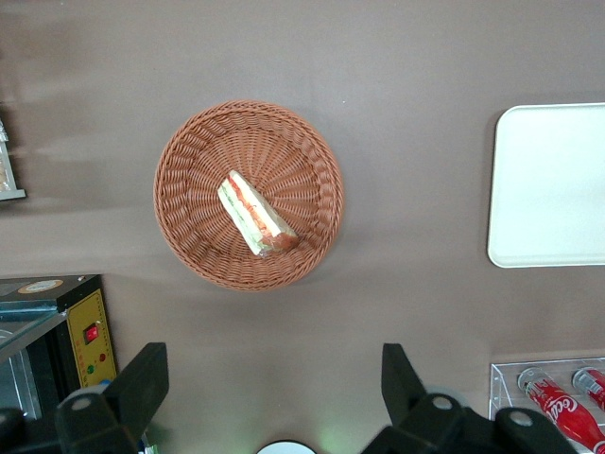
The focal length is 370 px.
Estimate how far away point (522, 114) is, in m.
0.58
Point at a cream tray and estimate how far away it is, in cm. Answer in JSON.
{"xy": [553, 184], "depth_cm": 59.8}
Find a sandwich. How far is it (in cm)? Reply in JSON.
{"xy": [255, 216], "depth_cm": 52.1}
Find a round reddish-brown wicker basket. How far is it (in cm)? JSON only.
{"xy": [189, 170], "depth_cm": 59.2}
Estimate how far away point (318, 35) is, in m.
0.56
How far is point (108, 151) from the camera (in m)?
0.60
